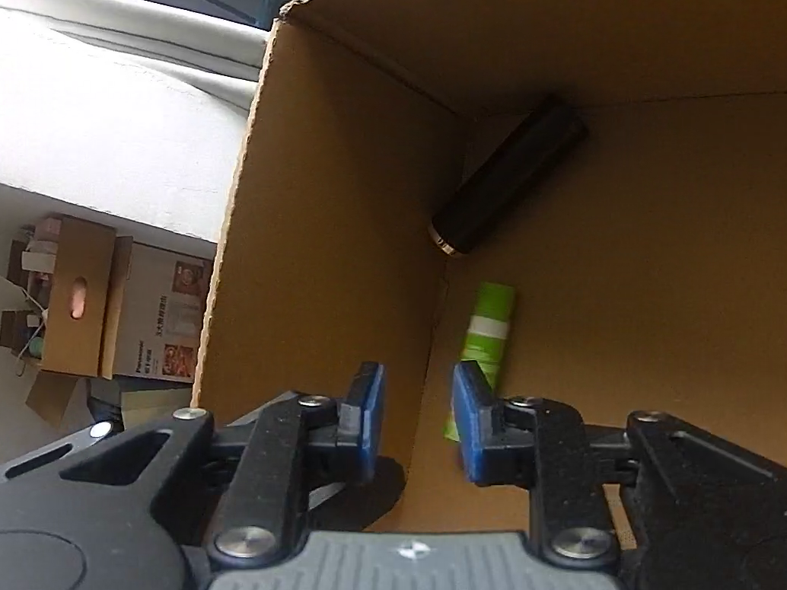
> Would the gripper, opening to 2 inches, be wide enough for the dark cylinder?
Yes
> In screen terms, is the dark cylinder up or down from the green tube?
up
